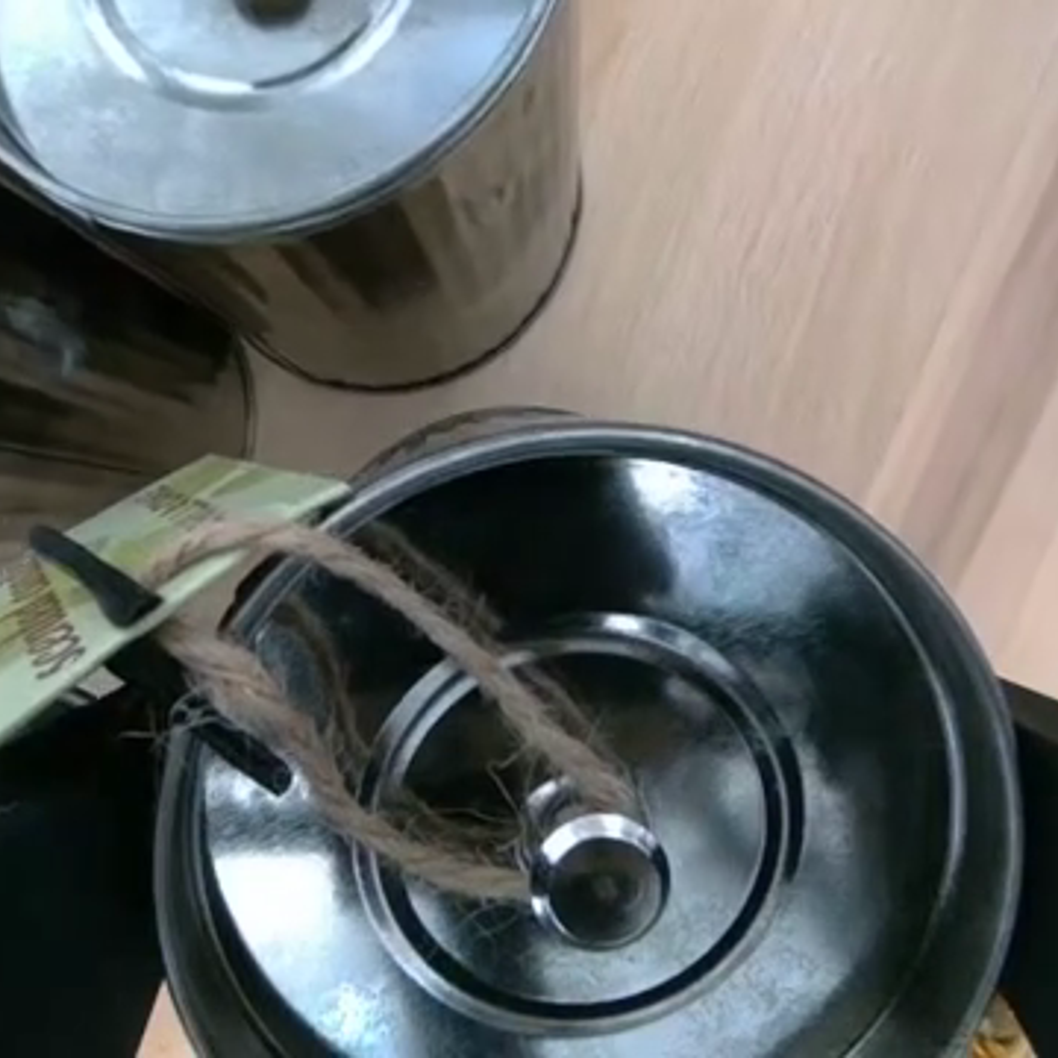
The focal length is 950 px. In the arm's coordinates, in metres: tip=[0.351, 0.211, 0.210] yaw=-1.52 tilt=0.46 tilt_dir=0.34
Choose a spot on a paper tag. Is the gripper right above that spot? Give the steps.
Paper tag: at (63, 636)
Where the gripper would land: (568, 704)
Gap right in the image ~ -0.040 m
Gap up in the image ~ 0.008 m
Image right, in the arm's axes = (cos(yaw), sin(yaw)) = (cos(-1.52), sin(-1.52)) = (0.051, -0.999)
Image up, in the arm's axes = (-sin(yaw), cos(yaw)) = (0.999, 0.051)
Move = gap right * image right + gap up * image up = -0.040 * (0.051, -0.999) + 0.008 * (0.999, 0.051) = (0.006, 0.040) m
New position = tip + move = (0.351, 0.211) + (0.006, 0.040) = (0.357, 0.251) m
Length of the move = sqrt(0.006**2 + 0.040**2) = 0.040 m
Lined up (within 0.02 m)? 0.040 >= 0.02, so no
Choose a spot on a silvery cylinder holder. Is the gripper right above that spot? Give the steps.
Silvery cylinder holder: at (580, 747)
Where the gripper would land: (568, 704)
Gap right in the image ~ 0.003 m
Gap up in the image ~ -0.001 m
Image right, in the arm's axes = (cos(yaw), sin(yaw)) = (cos(-1.52), sin(-1.52)) = (0.051, -0.999)
Image up, in the arm's axes = (-sin(yaw), cos(yaw)) = (0.999, 0.051)
Move = gap right * image right + gap up * image up = 0.003 * (0.051, -0.999) + (-0.001) * (0.999, 0.051) = (-0.001, -0.003) m
New position = tip + move = (0.351, 0.211) + (-0.001, -0.003) = (0.350, 0.208) m
Length of the move = sqrt((-0.001)**2 + (-0.003)**2) = 0.003 m
Lined up (within 0.02 m)? 0.003 < 0.02, so yes
